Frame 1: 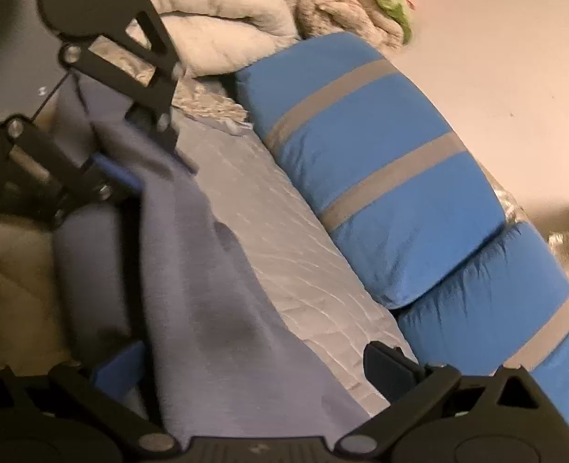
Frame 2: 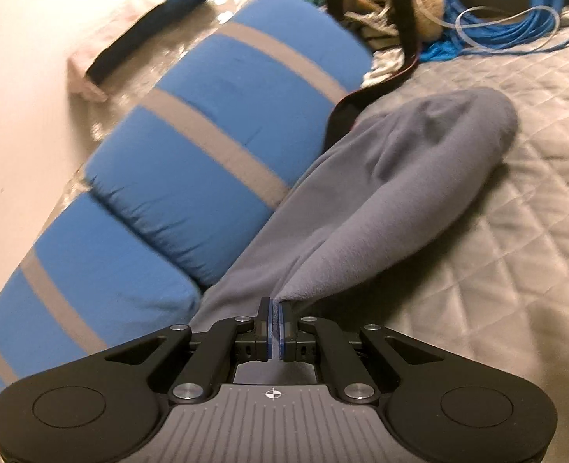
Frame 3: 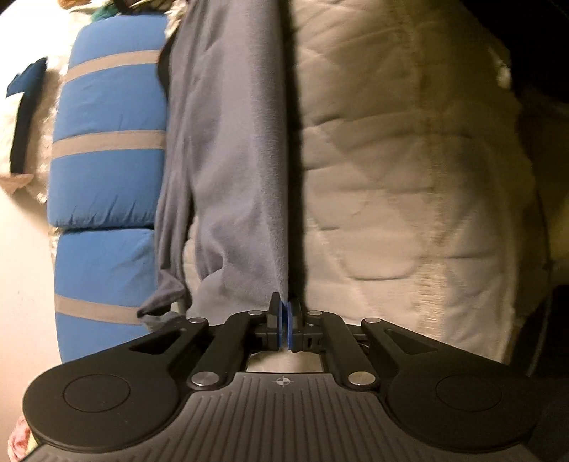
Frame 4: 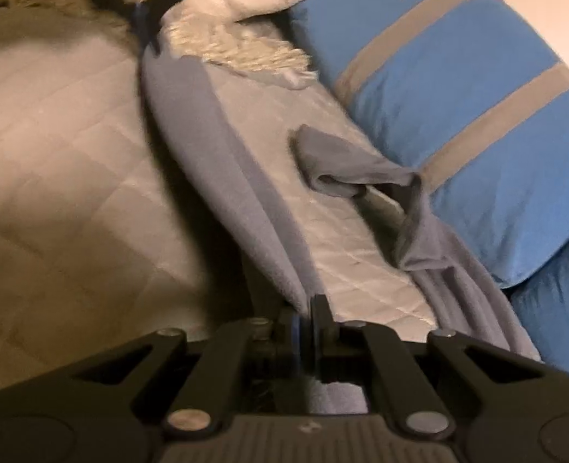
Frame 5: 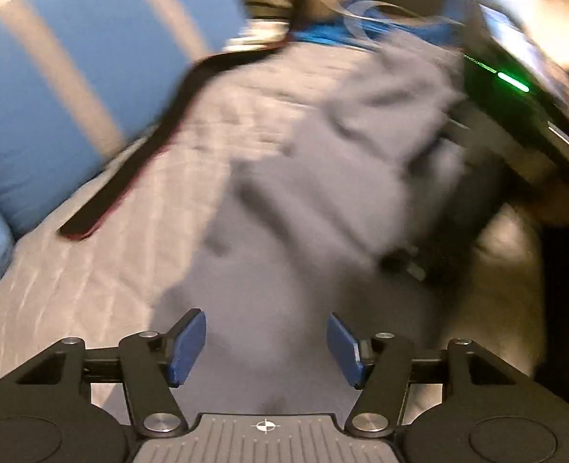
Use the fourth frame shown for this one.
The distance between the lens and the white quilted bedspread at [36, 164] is 0.209 m.
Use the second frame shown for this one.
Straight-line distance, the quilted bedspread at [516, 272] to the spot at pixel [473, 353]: 0.069 m.
